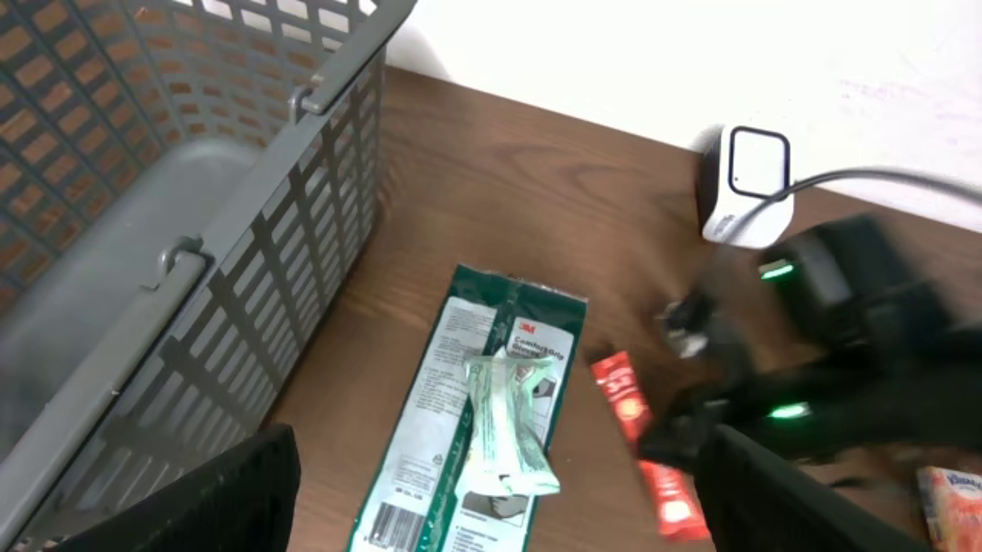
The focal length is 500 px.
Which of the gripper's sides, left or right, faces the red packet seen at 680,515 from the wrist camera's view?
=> Right
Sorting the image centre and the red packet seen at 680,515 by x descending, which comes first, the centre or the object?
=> The object
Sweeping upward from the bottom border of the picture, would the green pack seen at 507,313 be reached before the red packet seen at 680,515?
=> No
